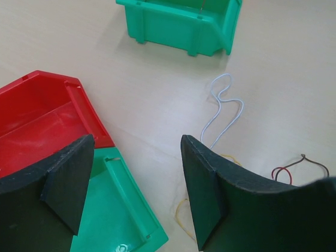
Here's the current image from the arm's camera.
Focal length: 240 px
**Lateral offset, tool tip to the small green bin located at [114, 218]? No need to be exact. Say it as you would aloud.**
Three centimetres left

**depth of the small green bin located at [114, 218]
No need to be exact. Say it as you would aloud.**
Twenty-eight centimetres

